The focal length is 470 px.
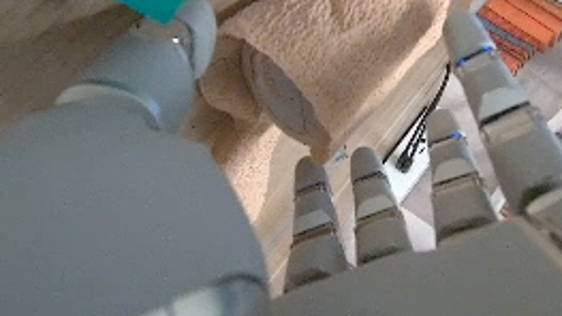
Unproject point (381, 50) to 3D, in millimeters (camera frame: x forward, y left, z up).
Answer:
(164, -36, 35)

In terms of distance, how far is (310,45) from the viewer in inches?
5.96

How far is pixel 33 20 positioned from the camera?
0.347ft

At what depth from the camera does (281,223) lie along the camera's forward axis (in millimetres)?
388

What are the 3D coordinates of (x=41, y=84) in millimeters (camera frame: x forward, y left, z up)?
(118, 58, 17)

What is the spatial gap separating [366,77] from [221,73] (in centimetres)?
5.3

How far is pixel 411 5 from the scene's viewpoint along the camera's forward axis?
171mm

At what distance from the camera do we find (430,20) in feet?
0.585

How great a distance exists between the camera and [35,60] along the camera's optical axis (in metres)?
0.113

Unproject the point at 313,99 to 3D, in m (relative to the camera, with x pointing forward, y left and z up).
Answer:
(0.152, -0.011, 0.018)

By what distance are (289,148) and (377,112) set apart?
0.522ft

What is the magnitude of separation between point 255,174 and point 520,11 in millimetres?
625

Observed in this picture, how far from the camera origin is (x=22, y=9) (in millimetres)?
102

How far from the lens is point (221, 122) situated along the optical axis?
0.668 feet

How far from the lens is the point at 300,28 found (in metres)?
0.152
